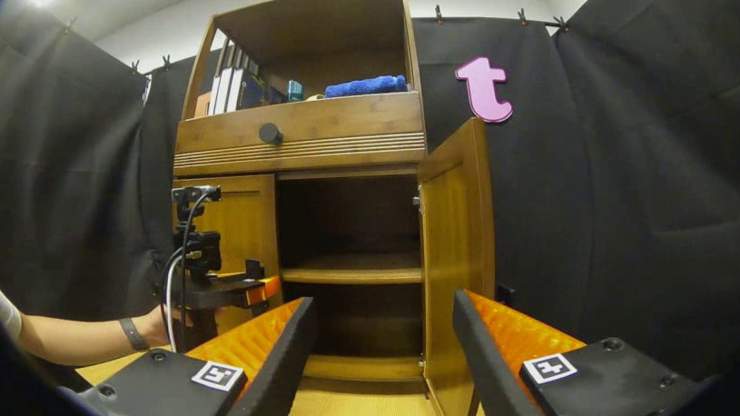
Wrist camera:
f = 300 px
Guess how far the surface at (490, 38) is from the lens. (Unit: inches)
36.0
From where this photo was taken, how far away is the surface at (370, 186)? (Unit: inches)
35.5
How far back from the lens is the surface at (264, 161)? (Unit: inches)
21.7
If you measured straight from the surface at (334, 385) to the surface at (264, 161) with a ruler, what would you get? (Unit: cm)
62.9
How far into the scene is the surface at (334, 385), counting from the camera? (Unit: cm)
60.5
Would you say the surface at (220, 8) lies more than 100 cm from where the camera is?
yes
